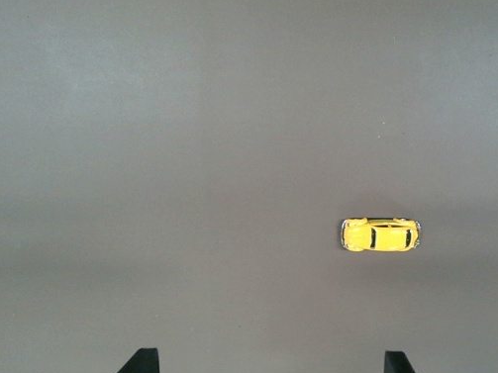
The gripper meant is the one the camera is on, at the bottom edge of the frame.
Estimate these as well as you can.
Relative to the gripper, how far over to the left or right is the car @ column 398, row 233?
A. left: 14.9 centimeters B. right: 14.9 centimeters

B

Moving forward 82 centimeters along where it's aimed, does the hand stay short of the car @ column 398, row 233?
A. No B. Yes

A

